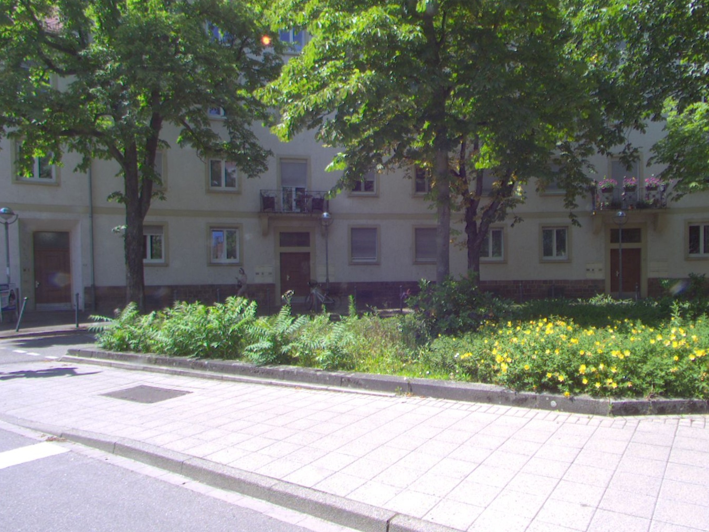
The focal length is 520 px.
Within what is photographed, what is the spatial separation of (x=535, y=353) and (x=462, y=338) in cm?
193

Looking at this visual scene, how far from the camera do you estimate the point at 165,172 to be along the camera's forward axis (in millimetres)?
22471

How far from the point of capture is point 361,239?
24240mm

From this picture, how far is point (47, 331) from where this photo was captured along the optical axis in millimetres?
16009

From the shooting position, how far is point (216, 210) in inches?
906

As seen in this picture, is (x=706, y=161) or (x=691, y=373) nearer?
(x=691, y=373)

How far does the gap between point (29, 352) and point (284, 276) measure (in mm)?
12884

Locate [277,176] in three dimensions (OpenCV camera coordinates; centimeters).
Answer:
(-339, -385, 2364)

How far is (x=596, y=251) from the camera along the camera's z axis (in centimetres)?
2309

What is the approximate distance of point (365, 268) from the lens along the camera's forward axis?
78.9ft

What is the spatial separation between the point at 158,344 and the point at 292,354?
309 centimetres

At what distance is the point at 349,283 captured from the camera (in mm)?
23945

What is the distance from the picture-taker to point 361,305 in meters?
22.5

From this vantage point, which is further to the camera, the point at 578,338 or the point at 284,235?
the point at 284,235

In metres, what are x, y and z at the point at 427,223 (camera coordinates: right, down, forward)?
(3.50, -1.88, 24.14)

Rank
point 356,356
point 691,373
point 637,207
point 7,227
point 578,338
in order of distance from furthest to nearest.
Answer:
point 637,207
point 7,227
point 356,356
point 578,338
point 691,373

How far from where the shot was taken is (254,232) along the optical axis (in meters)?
23.4

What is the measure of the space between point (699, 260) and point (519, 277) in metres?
7.81

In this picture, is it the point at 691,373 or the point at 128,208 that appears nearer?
the point at 691,373

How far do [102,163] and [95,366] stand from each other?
47.4ft

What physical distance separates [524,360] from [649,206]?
20146mm

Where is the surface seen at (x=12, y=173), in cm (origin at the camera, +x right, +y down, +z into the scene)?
(-1270, -329, 2050)

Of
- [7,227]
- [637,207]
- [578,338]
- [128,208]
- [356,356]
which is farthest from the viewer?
[637,207]
